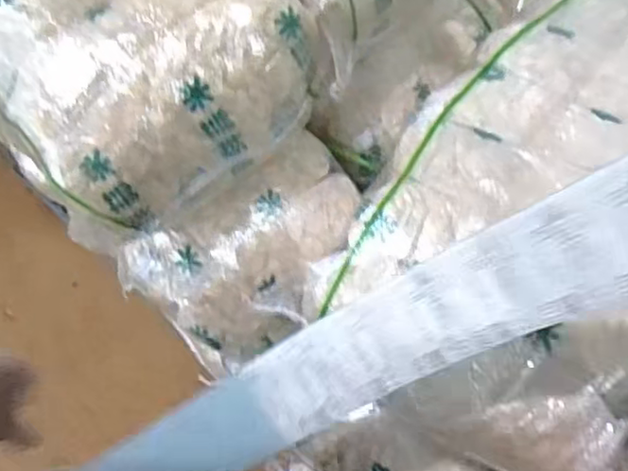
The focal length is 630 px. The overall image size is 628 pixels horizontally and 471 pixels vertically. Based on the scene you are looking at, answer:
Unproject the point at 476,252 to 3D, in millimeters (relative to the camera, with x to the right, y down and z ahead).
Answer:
(103, 11, 411)

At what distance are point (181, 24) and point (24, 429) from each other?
0.363 m

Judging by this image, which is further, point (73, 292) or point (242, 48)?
point (73, 292)

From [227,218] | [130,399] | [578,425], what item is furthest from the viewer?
[130,399]

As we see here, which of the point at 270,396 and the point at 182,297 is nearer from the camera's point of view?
the point at 270,396

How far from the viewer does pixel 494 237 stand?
398 millimetres

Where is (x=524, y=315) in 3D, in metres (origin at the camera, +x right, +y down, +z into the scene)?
(0.131, 0.050, 0.404)

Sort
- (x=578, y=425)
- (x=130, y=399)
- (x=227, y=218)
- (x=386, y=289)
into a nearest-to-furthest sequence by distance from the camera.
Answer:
(x=386, y=289), (x=578, y=425), (x=227, y=218), (x=130, y=399)

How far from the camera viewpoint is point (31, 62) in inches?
21.53

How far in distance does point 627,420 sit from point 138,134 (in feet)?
1.582

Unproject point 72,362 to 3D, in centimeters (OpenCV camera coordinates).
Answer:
(-51.7, 27.0, 132.0)

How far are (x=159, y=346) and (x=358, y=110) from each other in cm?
82.7

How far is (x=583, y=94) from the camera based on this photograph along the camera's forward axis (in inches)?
23.67

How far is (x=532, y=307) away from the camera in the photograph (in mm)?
400

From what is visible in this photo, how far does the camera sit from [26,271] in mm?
1335

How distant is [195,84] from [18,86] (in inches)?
6.23

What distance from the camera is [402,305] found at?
1.470 ft

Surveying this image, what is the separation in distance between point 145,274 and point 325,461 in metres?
0.292

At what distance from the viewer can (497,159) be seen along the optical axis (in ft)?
1.921

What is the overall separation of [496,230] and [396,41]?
45.4 centimetres

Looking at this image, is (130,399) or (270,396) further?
(130,399)

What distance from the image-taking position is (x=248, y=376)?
482 millimetres

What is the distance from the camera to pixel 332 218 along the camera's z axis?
717mm
